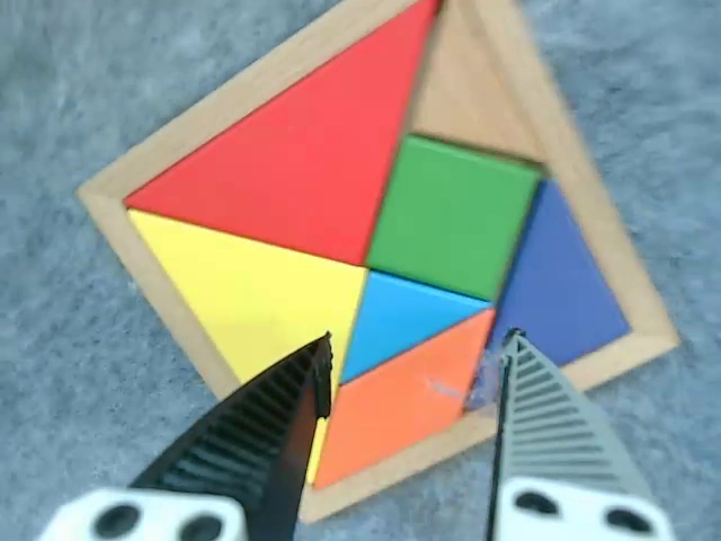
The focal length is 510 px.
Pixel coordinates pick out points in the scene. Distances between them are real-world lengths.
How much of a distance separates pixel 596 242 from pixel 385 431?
77mm

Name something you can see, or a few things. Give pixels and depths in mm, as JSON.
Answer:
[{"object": "square wooden tray", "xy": [125, 232], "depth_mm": 144}]

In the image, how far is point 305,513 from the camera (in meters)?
0.154

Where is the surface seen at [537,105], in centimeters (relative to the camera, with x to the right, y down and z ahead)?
(4.4, -4.1, 12.7)

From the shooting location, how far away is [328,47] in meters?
0.126

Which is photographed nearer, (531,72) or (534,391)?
(534,391)

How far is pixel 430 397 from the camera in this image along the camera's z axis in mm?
142

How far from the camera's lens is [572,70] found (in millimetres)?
129

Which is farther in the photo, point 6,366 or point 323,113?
point 6,366

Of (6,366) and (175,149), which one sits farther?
(6,366)

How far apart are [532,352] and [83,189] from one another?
12.9cm

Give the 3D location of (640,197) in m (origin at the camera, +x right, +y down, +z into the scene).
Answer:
(0.074, -0.019, 0.135)

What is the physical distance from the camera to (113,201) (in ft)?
0.469

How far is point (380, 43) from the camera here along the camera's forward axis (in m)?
0.124

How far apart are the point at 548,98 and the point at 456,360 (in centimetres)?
7.1

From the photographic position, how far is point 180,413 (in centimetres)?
16.1

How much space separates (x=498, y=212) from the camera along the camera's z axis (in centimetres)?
13.2

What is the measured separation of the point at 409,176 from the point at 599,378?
75mm
